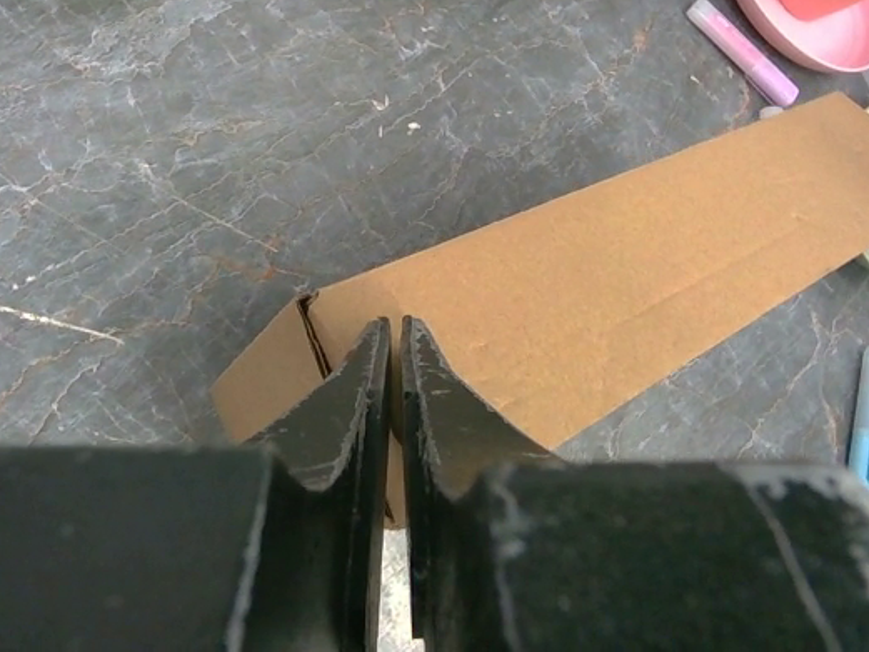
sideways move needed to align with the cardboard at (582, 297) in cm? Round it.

Right 5 centimeters

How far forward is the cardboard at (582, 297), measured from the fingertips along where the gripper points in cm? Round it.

2 centimeters

